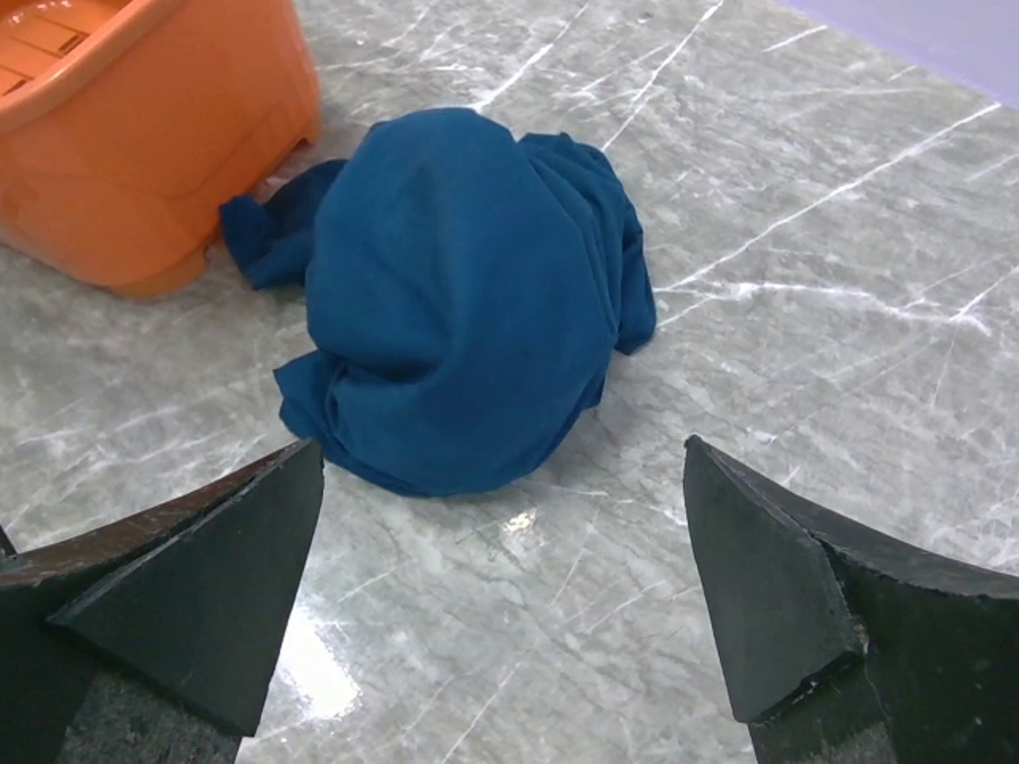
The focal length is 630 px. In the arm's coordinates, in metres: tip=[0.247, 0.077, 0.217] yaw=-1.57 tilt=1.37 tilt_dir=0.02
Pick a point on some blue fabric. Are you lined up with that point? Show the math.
Blue fabric: at (465, 258)
Where the gripper would land if it went straight down: (540, 598)
Error right in the picture ≈ -0.029 m
Error up in the picture ≈ 0.131 m
Picture right, in the arm's axes = (cos(yaw), sin(yaw)) = (cos(-1.57), sin(-1.57)) = (0.001, -1.000)
Picture up, in the arm's axes = (-sin(yaw), cos(yaw)) = (1.000, 0.001)
Move = error right × picture right + error up × picture up = -0.029 × (0.001, -1.000) + 0.131 × (1.000, 0.001) = (0.131, 0.029) m
New position = tip + move = (0.247, 0.077) + (0.131, 0.029) = (0.378, 0.106) m
Length of the move = √(0.131² + 0.029²) = 0.134 m
Lined up (within 0.02 m)? 0.134 ≥ 0.02, so no
